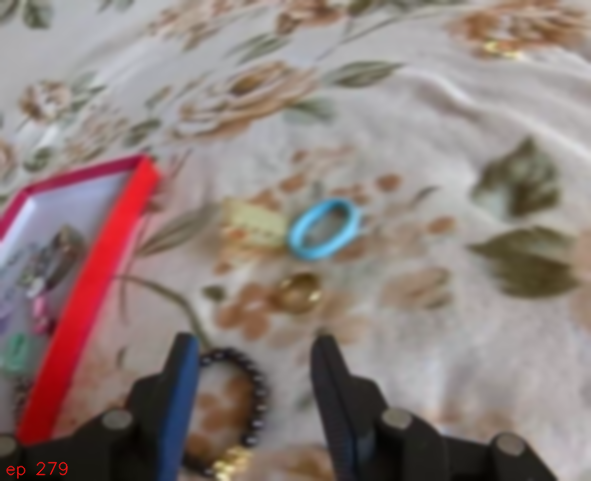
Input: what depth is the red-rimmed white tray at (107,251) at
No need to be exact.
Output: 27 centimetres.
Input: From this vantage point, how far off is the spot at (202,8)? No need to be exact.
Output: 49 centimetres.
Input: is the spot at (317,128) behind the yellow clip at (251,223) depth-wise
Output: Yes.
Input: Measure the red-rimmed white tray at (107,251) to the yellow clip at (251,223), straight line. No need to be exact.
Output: 13 centimetres.
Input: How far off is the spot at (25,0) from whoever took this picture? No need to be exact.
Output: 44 centimetres.
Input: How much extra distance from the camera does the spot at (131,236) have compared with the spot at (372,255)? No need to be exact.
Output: 10 centimetres.
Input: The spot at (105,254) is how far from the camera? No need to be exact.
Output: 27 centimetres.
